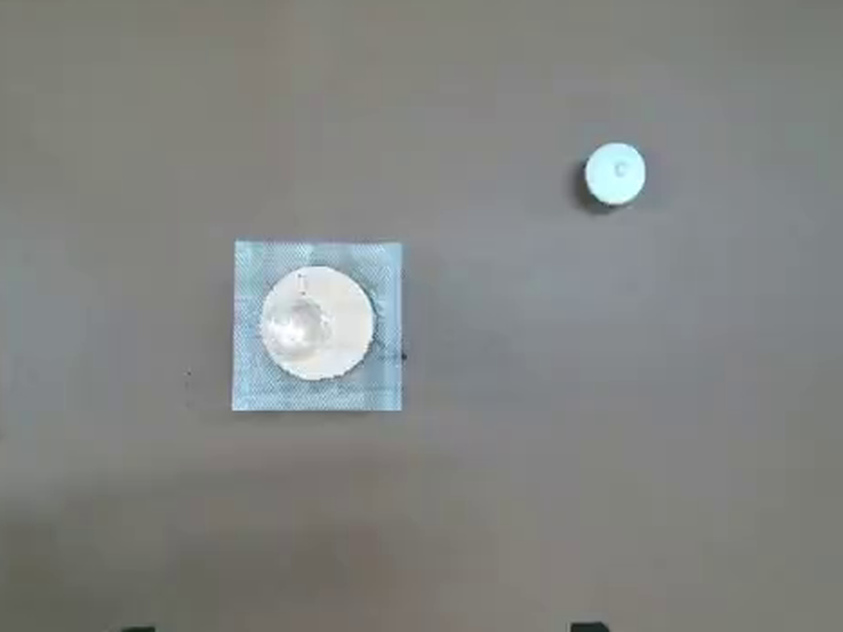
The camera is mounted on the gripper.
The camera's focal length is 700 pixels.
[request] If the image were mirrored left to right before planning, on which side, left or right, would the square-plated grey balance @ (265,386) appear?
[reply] right
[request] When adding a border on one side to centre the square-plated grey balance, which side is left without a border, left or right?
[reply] right
